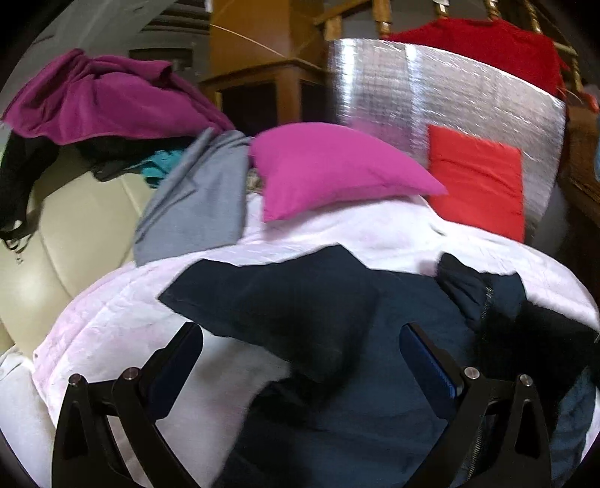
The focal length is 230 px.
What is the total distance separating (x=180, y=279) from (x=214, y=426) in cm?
23.0

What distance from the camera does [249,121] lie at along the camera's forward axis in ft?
2.42

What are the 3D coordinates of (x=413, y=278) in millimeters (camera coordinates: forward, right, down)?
(287, 154, 29)

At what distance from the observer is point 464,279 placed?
25.7 centimetres

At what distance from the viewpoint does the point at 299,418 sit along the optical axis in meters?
0.17

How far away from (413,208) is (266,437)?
485 mm

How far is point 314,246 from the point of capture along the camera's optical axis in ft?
1.44

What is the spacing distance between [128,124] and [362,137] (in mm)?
497

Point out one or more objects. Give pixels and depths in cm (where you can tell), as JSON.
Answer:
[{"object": "dark navy zip jacket", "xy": [375, 319], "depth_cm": 22.0}, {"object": "purple garment", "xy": [101, 101]}, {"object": "silver foil panel", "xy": [413, 94], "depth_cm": 58.9}, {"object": "cream sofa", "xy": [56, 244]}, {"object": "pale pink quilt", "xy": [113, 330], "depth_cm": 27.6}, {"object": "magenta pillow", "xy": [330, 169], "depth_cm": 37.8}]

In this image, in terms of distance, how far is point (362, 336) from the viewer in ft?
0.67

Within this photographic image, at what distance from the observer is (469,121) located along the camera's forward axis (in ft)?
1.72

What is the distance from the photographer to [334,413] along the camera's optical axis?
0.538 feet

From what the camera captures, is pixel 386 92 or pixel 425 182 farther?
pixel 386 92

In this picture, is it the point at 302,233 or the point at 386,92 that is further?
the point at 386,92

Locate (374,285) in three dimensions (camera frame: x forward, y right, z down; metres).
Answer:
(0.268, 0.090, 0.034)

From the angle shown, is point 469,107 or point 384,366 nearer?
point 384,366

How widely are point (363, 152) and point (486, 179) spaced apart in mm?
510

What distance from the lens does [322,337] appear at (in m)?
0.21
